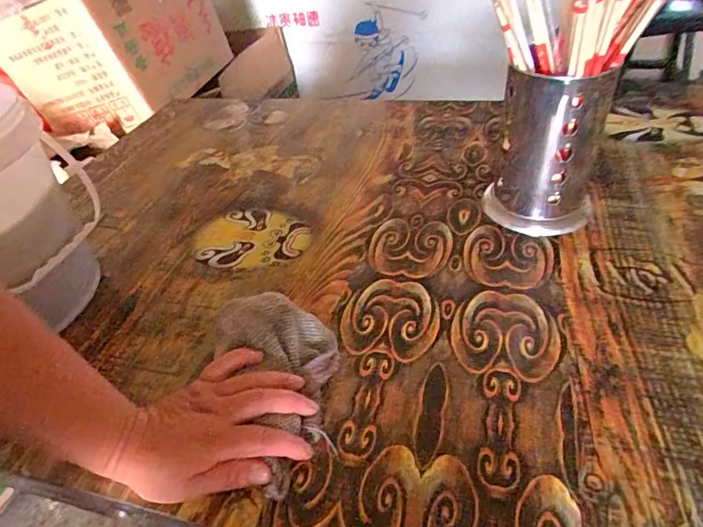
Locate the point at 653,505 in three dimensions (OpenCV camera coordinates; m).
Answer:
(0.192, 0.154, 0.299)

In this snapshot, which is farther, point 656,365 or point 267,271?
point 267,271

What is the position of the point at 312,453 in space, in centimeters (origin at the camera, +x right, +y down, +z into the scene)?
(-2.8, 13.9, 34.2)

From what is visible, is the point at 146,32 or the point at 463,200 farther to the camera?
the point at 146,32

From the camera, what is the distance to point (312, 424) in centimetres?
35.4

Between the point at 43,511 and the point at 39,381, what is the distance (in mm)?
1091

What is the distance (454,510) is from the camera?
0.308 meters

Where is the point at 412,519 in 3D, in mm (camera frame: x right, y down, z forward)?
(40, 168, 307)

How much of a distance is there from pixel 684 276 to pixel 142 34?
4.968 ft

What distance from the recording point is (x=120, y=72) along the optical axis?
3.995 feet

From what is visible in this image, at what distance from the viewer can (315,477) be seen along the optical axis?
0.333 m

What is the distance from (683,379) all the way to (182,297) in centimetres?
45.4

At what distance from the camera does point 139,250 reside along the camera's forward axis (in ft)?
1.861

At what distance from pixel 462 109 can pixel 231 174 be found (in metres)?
0.386

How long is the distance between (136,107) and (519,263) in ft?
3.842

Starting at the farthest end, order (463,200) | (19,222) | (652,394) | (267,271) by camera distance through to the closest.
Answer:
1. (463,200)
2. (267,271)
3. (19,222)
4. (652,394)

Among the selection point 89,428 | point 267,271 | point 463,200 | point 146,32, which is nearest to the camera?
point 89,428

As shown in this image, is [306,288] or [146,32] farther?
[146,32]

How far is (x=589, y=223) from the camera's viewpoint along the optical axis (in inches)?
20.25

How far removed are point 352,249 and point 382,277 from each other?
5.7cm

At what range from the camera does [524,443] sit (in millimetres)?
338

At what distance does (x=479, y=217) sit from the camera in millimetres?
546

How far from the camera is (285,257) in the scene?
525mm
